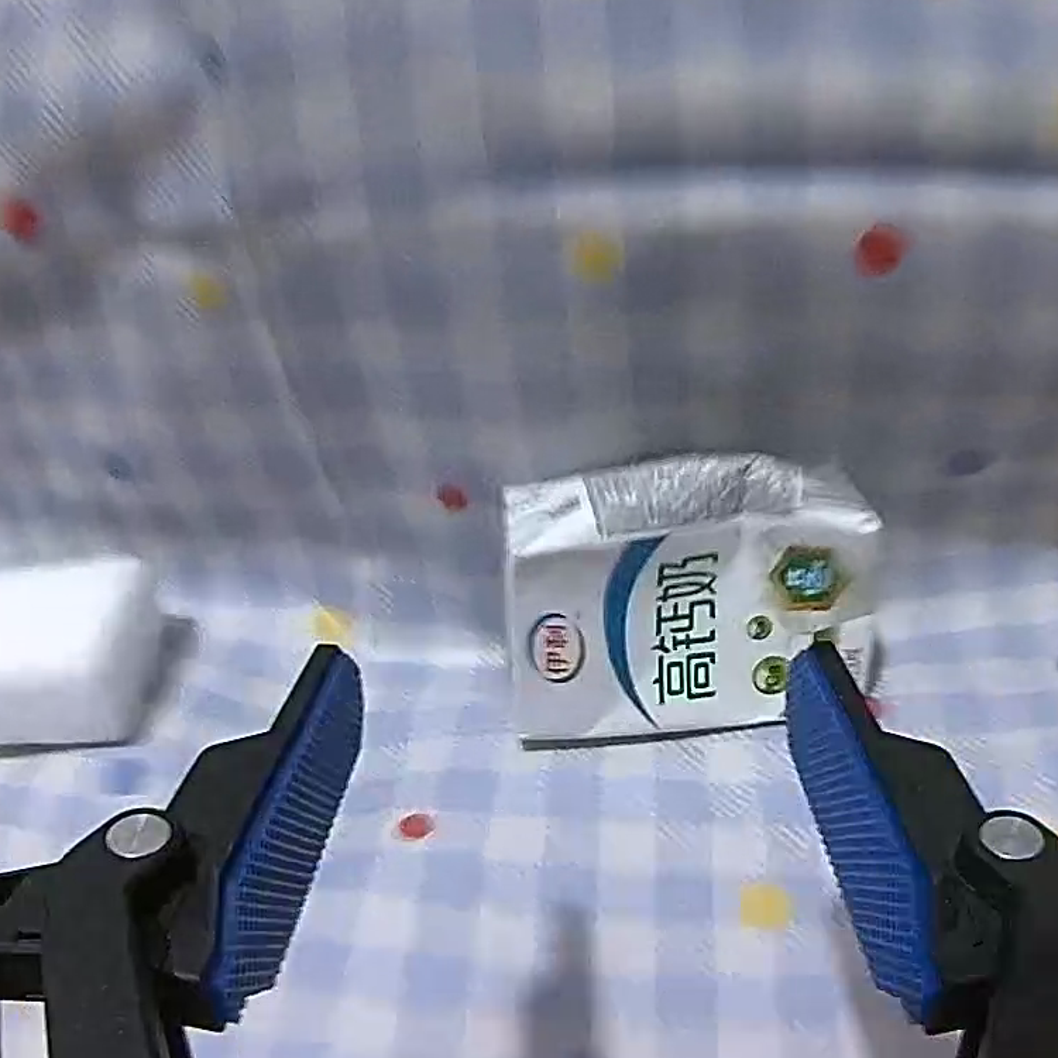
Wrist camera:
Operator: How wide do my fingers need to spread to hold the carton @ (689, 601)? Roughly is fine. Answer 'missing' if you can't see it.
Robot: 104 millimetres
